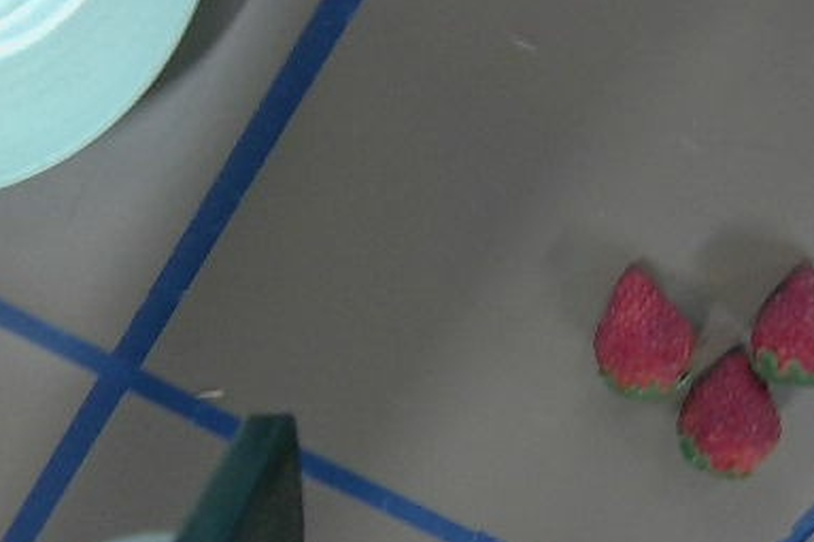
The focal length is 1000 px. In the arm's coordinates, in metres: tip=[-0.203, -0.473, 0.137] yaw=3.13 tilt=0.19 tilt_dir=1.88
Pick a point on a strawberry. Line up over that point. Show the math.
Strawberry: at (800, 332)
Going straight down, the gripper lands at: (539, 134)
Error right in the picture: about 0.077 m
Error up in the picture: about -0.059 m
Picture right, in the arm's axes = (cos(yaw), sin(yaw)) = (cos(3.13), sin(3.13)) = (-1.000, 0.012)
Picture up, in the arm's axes = (-sin(yaw), cos(yaw)) = (-0.012, -1.000)
Move = error right * picture right + error up * picture up = 0.077 * (-1.000, 0.012) + (-0.059) * (-0.012, -1.000) = (-0.076, 0.060) m
Target = tip + move = (-0.203, -0.473) + (-0.076, 0.060) = (-0.279, -0.413) m
Distance to move = sqrt((-0.076)^2 + 0.060^2) = 0.097 m
Already lined up (within 0.02 m)? 0.097 >= 0.02, so no
